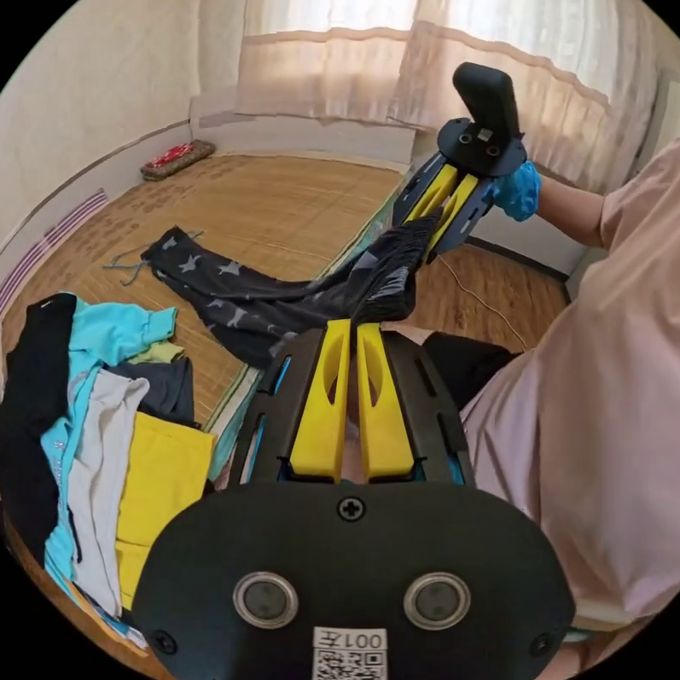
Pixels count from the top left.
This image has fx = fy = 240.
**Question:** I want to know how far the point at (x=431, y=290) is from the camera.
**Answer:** 1.280 metres

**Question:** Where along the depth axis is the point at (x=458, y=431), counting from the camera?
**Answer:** 0.068 metres

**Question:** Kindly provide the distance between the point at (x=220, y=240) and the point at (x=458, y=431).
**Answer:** 0.819 metres

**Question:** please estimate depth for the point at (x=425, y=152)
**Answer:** 1.128 metres

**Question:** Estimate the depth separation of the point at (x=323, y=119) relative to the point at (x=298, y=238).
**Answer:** 0.402 metres

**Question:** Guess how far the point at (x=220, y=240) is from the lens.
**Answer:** 0.679 metres

